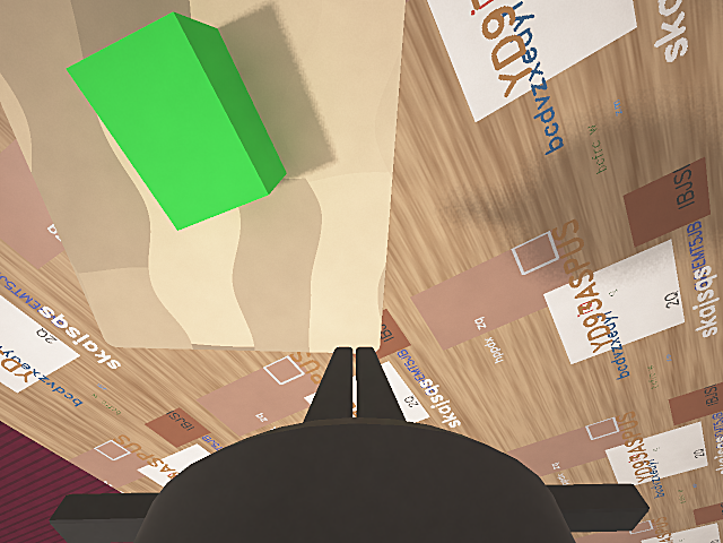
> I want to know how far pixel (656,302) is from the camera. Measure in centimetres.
24.4 centimetres
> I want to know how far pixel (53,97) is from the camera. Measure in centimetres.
18.1 centimetres
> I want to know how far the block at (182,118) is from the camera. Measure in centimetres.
14.5 centimetres
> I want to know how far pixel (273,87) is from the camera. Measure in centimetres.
17.8 centimetres
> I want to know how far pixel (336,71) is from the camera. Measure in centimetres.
17.5 centimetres
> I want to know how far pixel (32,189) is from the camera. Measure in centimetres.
20.5 centimetres
